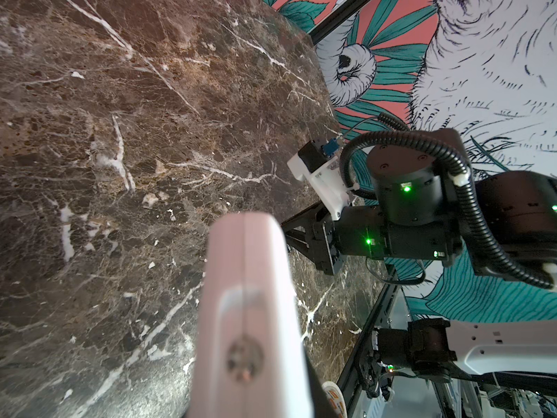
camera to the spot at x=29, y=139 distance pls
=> Around 15.9 centimeters
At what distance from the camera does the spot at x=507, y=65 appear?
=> Around 56.0 centimeters
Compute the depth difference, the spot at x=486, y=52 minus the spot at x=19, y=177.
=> Around 42.2 centimeters
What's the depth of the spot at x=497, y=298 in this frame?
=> Around 65.4 centimeters
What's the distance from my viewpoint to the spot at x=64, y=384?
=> Around 15.1 centimeters
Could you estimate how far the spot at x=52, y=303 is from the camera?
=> Around 15.3 centimeters
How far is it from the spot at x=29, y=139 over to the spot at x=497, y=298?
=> Around 92.5 centimeters
